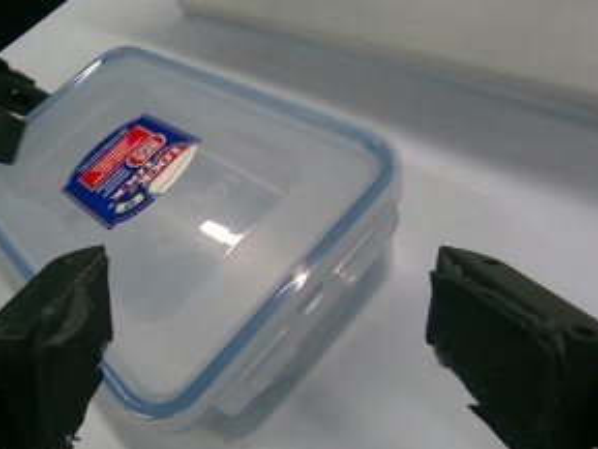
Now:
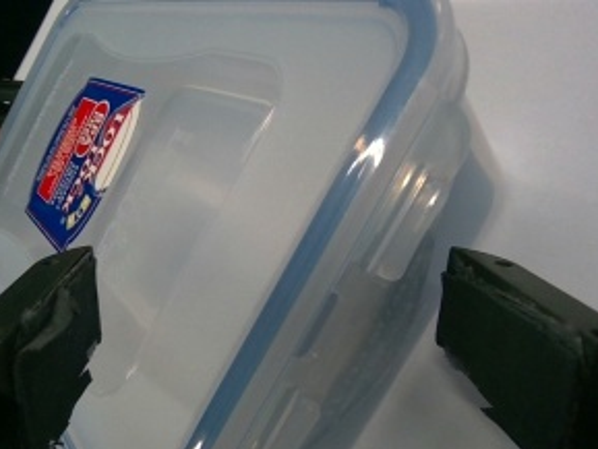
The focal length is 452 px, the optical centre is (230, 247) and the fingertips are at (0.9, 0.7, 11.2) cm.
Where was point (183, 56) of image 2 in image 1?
[230, 125]
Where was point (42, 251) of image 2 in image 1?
[83, 224]
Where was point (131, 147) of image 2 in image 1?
[185, 173]
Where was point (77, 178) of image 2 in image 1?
[129, 180]
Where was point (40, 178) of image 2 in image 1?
[82, 171]
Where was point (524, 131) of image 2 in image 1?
[408, 240]
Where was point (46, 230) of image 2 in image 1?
[90, 209]
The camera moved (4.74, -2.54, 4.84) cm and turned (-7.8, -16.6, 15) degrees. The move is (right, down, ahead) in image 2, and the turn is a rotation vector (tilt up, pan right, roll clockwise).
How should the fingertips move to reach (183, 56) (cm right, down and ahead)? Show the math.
Same point in image 1: (230, 125)
Lens distortion: small
Without the rotation = (230, 125) rotated by (7.8, 16.6, -15) degrees = (323, 38)
Shift in x = 323 - 183 = 140 px
Pixels from centre = 323 - 230 = 93 px
Depth = (focal length · move right - pixels from centre · move ahead) / shift = (452 · 4.74 - 93 · 4.84) / 140 = (2142.48 - 450.12) / 140 = 1692.36 / 140 = 12.1 cm
Right of the camera = (x - centre x) · depth / focal length = (183 - 230) · 12.1 / 452 = -1.3 cm
Down from the camera = (y - centre y) · depth / focal length = (56 - 247) · 12.1 / 452 = -5.1 cm
Offset = (right, down, depth) - fingertips = (-1.3, -5.1, 12.1) - (0.9, 0.7, 11.2) = (-2.2, -5.8, 0.9) cm
If I closed now, would that point be between the fingertips? no
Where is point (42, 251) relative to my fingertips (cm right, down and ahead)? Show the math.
Same point in image 1: (83, 224)
Lens distortion: small
Without the rotation = (83, 224) rotated by (7.8, 16.6, -15) degrees = (208, 185)
Shift in x = 208 - 42 = 166 px
Pixels from centre = 208 - 230 = -22 px
Depth = (focal length · move right - pixels from centre · move ahead) / shift = (452 · 4.74 - (-22) · 4.84) / 166 = (2142.48 - (-106.48)) / 166 = 2248.96 / 166 = 13.5 cm
Right of the camera = (x - centre x) · depth / focal length = (42 - 230) · 13.5 / 452 = -5.6 cm
Down from the camera = (y - centre y) · depth / focal length = (251 - 247) · 13.5 / 452 = 0.1 cm
Offset = (right, down, depth) - fingertips = (-5.6, 0.1, 13.5) - (0.9, 0.7, 11.2) = (-6.5, -0.6, 2.3) cm
If I closed now, would that point be between the fingertips? no
